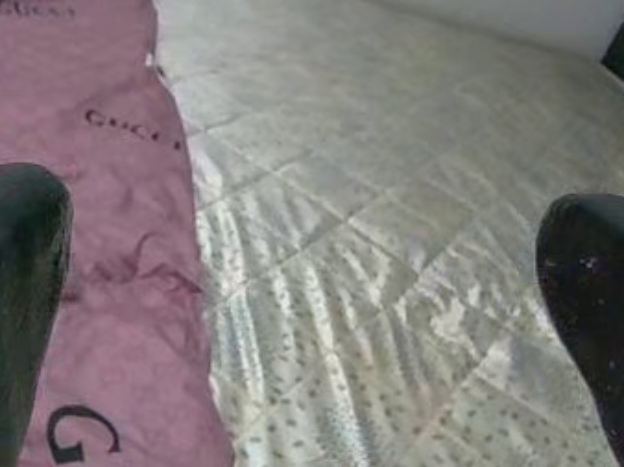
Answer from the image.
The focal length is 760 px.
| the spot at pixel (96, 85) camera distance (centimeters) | 76.1 |
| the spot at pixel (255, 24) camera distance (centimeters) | 113.0 |
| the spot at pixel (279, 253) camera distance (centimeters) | 70.2 |
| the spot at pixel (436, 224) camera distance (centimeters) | 85.7 |
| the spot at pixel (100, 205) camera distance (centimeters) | 61.9 |
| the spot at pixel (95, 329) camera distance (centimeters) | 51.0 |
